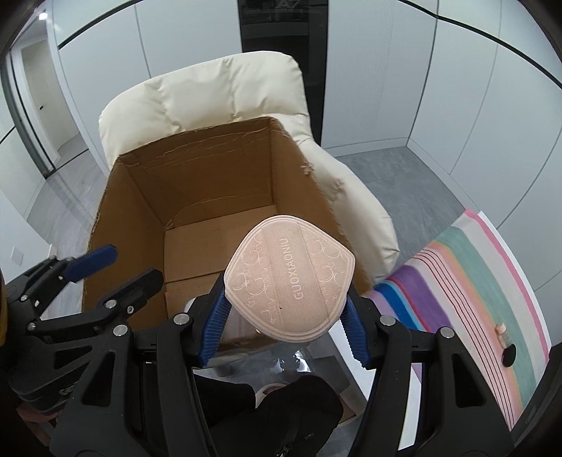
Question: Let me know the depth of the spot at (211, 283). A rough figure will do. Use a full sentence.
Answer: The range from the camera to the spot at (211, 283) is 0.38 metres.

Question: Range to the spot at (241, 368)? A rough figure will do. Use a full sentence.
Answer: The estimated depth of the spot at (241, 368) from the camera is 0.62 metres.

Question: Depth check: which is nearer the camera, the spot at (283, 300) or the spot at (154, 289)? Use a full sentence.
Answer: Of the spot at (283, 300) and the spot at (154, 289), the lower depth value goes to the spot at (283, 300).

